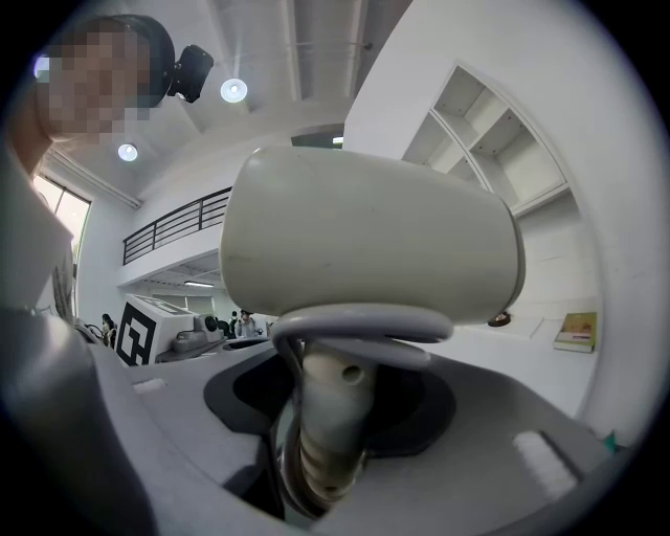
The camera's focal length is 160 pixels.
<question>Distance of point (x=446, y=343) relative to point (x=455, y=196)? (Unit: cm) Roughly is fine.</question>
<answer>92</answer>
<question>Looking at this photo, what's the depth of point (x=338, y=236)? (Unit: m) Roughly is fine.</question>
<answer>0.05</answer>
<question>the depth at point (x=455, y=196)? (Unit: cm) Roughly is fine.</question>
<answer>5</answer>
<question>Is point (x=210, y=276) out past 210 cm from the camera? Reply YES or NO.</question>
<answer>YES</answer>
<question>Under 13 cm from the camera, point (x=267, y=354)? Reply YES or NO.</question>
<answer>YES</answer>
